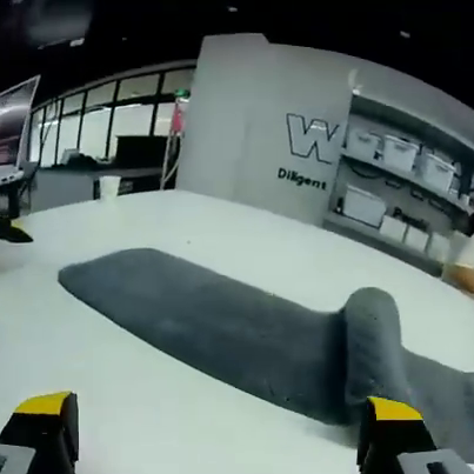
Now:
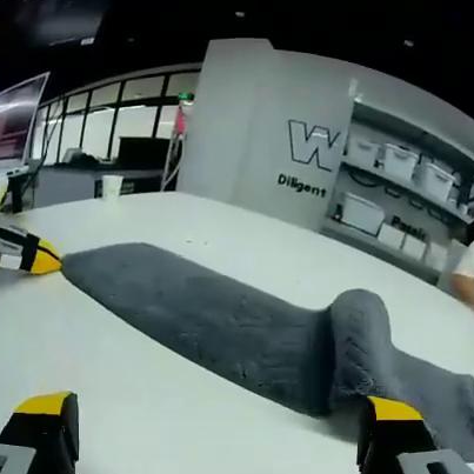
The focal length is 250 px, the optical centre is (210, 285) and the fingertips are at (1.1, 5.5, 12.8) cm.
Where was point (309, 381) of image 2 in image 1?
[321, 388]
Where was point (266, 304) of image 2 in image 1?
[278, 309]
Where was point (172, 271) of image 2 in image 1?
[180, 278]
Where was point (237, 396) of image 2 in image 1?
[242, 402]
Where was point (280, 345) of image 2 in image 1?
[292, 352]
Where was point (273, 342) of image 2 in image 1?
[285, 349]
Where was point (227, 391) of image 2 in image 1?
[232, 396]
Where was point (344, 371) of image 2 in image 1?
[355, 377]
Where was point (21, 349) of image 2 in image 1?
[22, 362]
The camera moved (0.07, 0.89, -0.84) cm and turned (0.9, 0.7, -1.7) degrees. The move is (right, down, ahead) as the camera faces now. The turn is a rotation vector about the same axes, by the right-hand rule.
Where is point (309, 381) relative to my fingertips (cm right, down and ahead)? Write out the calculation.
Match in image 1: (321, 388)
Lens distortion: too large to triangulate
Depth by eye ~ 21.8 cm
Right of the camera ~ 9.7 cm
Down from the camera ~ 9.4 cm
From the fingertips = (right, down, depth) - fingertips = (9.7, 9.4, 21.8) - (1.1, 5.5, 12.8) = (8.6, 3.9, 9.0) cm
Between the fingers? no
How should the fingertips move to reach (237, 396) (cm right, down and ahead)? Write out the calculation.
Match in image 1: (242, 402)
Lens distortion: too large to triangulate
Depth by eye ~ 19.5 cm
Right of the camera ~ 2.2 cm
Down from the camera ~ 9.4 cm
From the fingertips = (right, down, depth) - fingertips = (2.2, 9.4, 19.5) - (1.1, 5.5, 12.8) = (1.1, 3.9, 6.7) cm
Between the fingers? no
